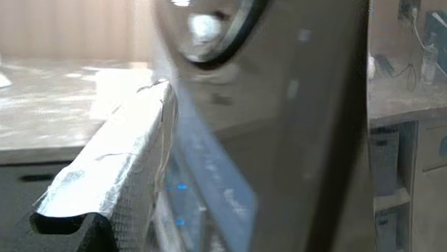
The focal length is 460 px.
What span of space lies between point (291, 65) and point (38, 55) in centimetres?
126.8

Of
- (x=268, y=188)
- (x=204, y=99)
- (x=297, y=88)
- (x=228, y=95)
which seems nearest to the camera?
(x=297, y=88)

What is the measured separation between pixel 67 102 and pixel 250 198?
937 millimetres

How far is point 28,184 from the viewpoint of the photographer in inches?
48.65

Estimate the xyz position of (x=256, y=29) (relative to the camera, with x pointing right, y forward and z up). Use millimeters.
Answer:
(29, 394, 84)

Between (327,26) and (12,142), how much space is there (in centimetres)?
94.9

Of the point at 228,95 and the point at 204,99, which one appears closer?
the point at 228,95

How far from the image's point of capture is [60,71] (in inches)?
55.19

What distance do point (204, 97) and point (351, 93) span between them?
23.1cm

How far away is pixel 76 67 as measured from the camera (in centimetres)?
143.6

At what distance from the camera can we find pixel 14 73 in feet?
4.472

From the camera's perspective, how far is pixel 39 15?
1.408 m

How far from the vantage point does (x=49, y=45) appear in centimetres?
145.6

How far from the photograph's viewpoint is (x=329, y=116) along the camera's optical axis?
1.135 feet

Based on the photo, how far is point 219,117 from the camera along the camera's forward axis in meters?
0.491

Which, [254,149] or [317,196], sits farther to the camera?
[254,149]

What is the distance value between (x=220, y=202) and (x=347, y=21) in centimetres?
27.0

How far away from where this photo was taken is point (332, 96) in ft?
1.109

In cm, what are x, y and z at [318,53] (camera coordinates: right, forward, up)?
(7.0, 33.4, 5.4)

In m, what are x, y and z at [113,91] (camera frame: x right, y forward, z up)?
(-0.282, 1.280, 0.092)

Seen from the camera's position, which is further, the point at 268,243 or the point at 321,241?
the point at 268,243

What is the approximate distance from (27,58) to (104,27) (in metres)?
0.234

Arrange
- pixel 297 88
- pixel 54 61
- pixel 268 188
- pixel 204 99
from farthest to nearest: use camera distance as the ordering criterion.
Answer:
pixel 54 61, pixel 204 99, pixel 268 188, pixel 297 88
